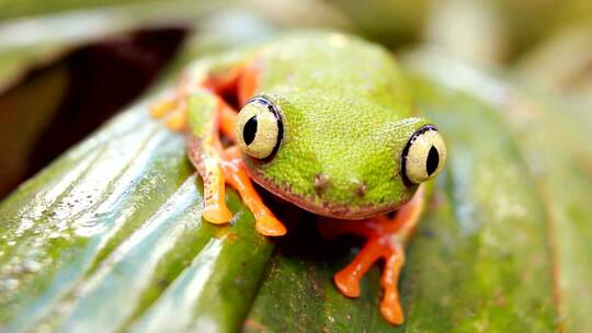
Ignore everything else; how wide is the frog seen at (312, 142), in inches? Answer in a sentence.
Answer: The width of the frog seen at (312, 142) is 1.0 in.
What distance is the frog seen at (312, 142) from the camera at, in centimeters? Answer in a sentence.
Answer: In this image, the depth of the frog seen at (312, 142) is roughly 8.5 cm.
